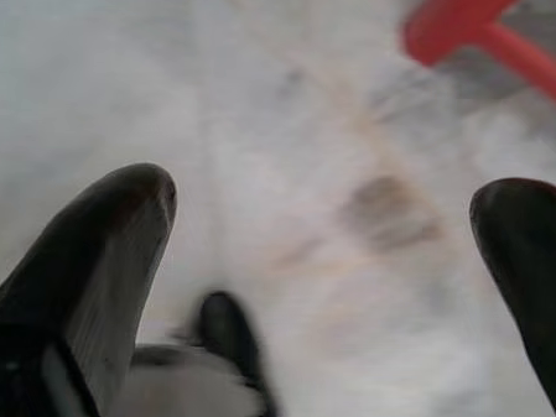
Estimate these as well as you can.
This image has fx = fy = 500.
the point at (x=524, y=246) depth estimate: 0.087 m
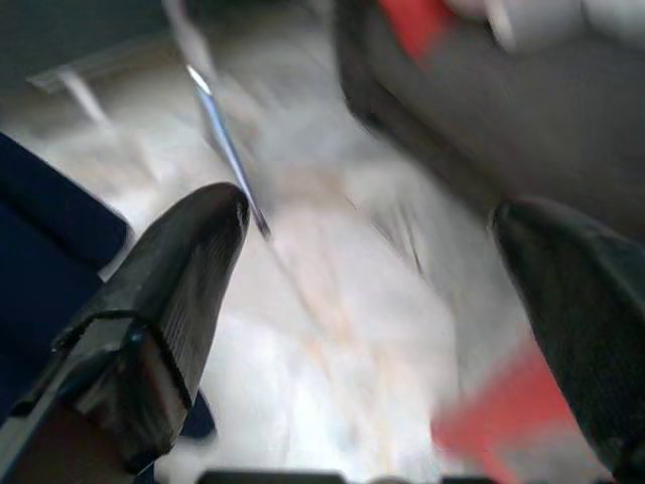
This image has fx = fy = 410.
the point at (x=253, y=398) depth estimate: 0.784 m
